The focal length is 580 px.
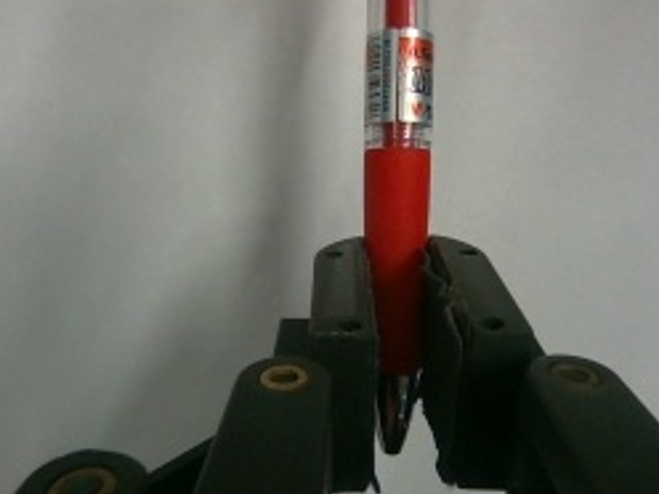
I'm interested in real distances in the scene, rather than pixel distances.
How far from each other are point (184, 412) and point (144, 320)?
0.025 metres

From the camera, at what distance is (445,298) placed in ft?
0.265

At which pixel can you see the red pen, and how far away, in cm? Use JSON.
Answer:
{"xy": [397, 110], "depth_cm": 8.5}

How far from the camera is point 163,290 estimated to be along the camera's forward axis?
0.459 ft

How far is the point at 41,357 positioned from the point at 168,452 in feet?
0.124

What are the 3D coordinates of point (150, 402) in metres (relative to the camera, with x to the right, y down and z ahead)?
(-0.044, 0.038, 0.140)

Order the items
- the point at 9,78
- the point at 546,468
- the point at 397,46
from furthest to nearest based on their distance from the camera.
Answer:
the point at 9,78 > the point at 397,46 > the point at 546,468

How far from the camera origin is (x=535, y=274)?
0.498ft

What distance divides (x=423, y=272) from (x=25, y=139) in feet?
0.336

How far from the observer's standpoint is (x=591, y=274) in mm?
154

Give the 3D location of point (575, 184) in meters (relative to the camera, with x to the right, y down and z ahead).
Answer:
(0.066, -0.017, 0.153)

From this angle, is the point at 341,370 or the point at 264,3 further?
the point at 264,3

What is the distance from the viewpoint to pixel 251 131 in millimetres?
143

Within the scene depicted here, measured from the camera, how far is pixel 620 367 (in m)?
0.155

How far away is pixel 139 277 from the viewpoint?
5.49 inches

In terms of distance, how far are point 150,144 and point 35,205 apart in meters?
0.030

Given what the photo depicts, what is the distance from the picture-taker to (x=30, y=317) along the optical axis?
0.136 meters

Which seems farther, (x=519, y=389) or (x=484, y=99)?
(x=484, y=99)
